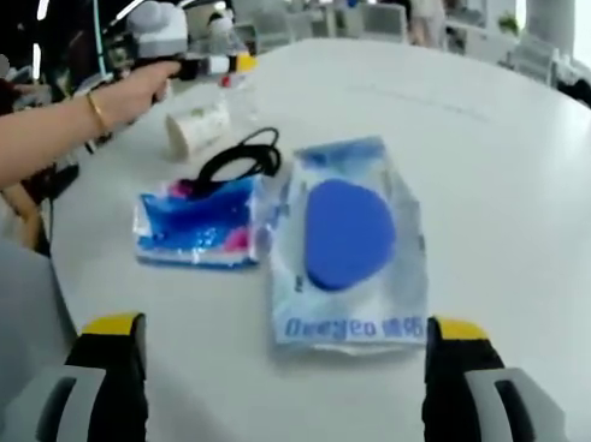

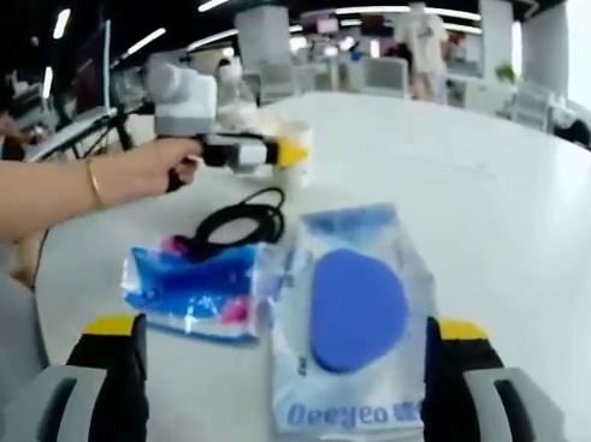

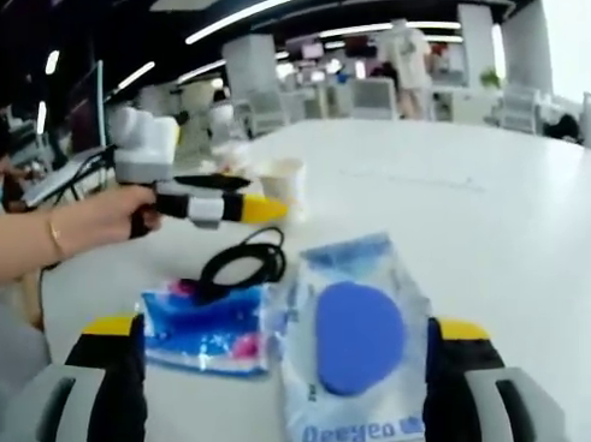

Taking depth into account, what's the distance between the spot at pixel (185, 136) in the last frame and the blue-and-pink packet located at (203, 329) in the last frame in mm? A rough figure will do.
5143mm.
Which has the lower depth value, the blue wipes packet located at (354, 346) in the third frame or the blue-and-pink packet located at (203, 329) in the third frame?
The blue wipes packet.
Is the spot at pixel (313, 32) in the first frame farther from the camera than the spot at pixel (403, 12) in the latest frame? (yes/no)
No.
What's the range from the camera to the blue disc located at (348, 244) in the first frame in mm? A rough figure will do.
195mm.
